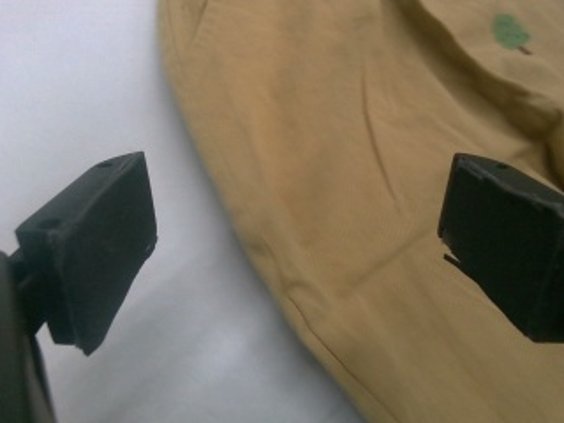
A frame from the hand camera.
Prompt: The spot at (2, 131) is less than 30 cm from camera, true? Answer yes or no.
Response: Yes.

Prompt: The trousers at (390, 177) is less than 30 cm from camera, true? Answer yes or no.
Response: Yes.

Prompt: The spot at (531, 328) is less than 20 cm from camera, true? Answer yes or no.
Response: Yes.

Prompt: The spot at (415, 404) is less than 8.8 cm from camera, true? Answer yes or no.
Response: No.

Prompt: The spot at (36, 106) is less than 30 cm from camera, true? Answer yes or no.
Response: Yes.

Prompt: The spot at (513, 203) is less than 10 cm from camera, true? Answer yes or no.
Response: Yes.

